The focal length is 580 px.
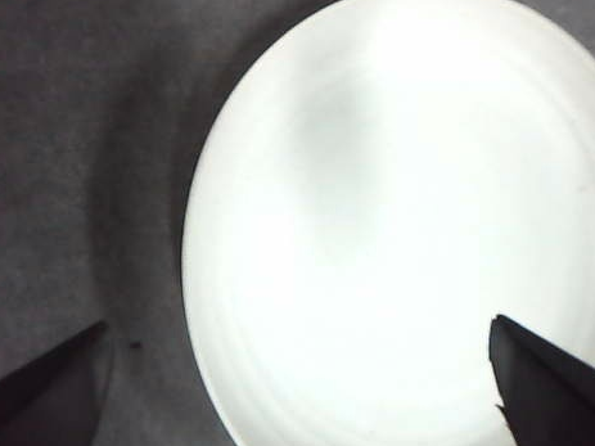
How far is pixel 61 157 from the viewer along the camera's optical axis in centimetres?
19.7

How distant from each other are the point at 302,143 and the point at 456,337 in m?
0.10

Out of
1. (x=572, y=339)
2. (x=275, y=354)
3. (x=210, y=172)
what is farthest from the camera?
(x=572, y=339)

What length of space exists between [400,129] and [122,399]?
0.473 feet

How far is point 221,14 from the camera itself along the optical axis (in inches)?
8.47

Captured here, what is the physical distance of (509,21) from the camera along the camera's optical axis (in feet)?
0.75

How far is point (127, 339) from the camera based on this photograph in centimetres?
20.4

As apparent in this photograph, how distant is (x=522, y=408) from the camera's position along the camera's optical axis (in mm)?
106

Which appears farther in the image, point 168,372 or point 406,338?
point 406,338

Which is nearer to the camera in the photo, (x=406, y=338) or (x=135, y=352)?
(x=135, y=352)

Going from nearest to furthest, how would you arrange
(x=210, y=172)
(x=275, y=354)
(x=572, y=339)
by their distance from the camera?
(x=210, y=172)
(x=275, y=354)
(x=572, y=339)

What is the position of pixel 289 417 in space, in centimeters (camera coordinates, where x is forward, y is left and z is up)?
(21.0, 0.3, -6.8)

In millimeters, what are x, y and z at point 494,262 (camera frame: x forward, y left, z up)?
(245, -82, -17)

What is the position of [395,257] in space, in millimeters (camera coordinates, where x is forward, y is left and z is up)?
(234, -39, -14)

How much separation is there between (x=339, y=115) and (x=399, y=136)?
0.089 feet

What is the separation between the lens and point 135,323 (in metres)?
0.20

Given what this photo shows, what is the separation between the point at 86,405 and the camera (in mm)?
112

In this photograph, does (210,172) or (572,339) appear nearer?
(210,172)

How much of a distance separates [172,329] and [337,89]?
10.8cm

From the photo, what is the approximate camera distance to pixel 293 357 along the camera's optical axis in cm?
21.8

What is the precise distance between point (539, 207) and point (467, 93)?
0.06 meters

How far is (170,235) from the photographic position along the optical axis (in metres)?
0.21

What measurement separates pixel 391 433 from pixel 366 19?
0.514 feet
